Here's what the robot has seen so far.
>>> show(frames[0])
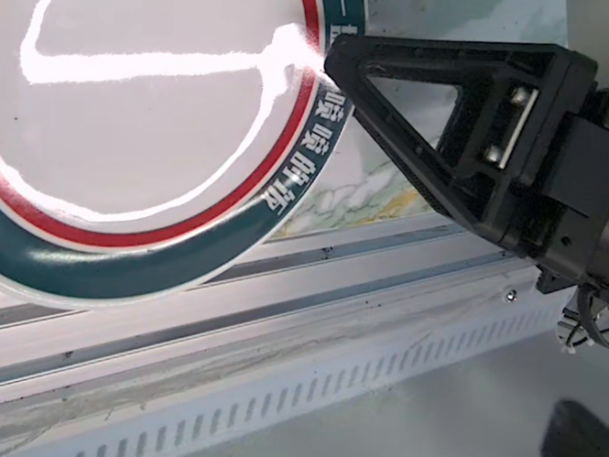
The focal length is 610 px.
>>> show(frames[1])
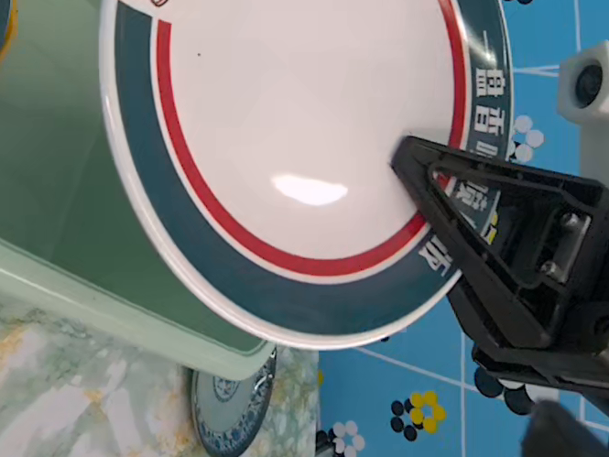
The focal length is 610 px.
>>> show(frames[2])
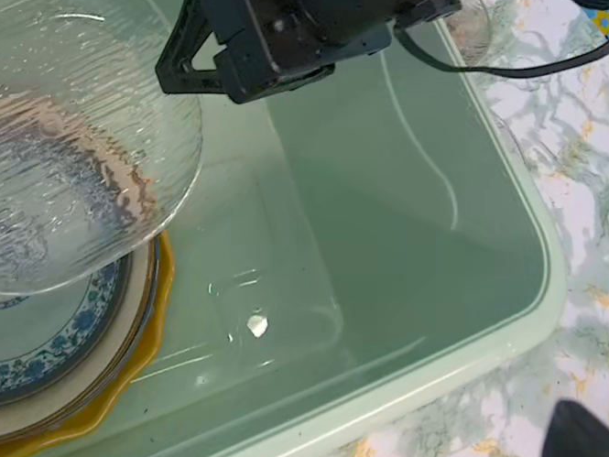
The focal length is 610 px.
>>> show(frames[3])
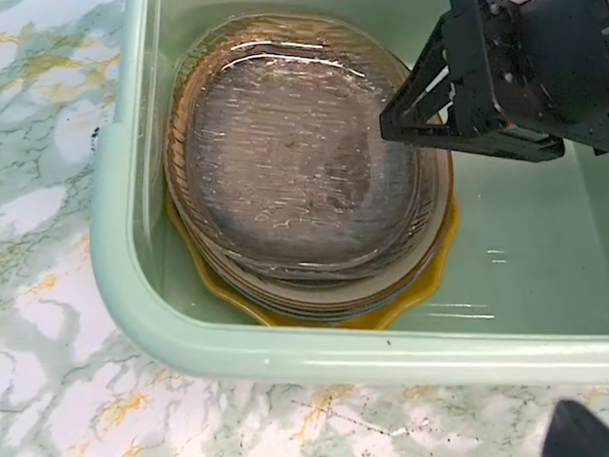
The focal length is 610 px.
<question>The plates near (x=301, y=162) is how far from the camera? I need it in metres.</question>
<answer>0.397</answer>
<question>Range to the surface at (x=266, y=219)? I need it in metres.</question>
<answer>0.378</answer>
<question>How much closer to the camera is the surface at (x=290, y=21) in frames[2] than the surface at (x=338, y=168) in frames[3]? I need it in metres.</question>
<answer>0.174</answer>
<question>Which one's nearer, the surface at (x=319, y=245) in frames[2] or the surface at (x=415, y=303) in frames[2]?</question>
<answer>surface at (x=415, y=303) in frames[2]</answer>
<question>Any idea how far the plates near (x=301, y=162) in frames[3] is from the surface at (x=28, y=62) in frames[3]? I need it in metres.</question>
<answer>0.210</answer>
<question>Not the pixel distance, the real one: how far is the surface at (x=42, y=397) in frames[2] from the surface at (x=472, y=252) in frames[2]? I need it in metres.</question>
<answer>0.241</answer>
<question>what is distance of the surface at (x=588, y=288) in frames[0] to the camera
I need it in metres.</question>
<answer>0.256</answer>
